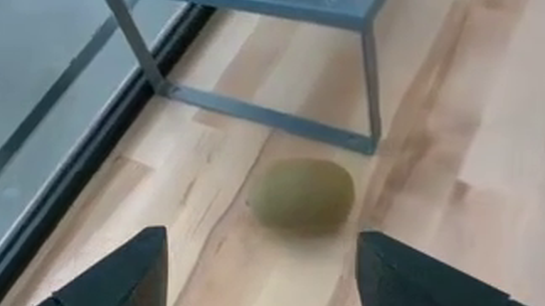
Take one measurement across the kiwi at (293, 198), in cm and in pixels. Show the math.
True size ~ 7.0 cm
Endpoints: (248, 198), (354, 198)
Size in pixels = 354 - 248 = 106 px
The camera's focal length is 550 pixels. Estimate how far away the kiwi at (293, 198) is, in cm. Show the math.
Depth = focal length * true size / size in pixels = 550 * 7.0 / 106 = 36.3 cm
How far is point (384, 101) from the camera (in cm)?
43.0
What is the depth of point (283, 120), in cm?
44.6
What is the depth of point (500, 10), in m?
0.448
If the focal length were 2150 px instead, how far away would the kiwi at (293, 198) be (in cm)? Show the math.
Depth = focal length * true size / size in pixels = 2150 * 7.0 / 106 = 142.0 cm
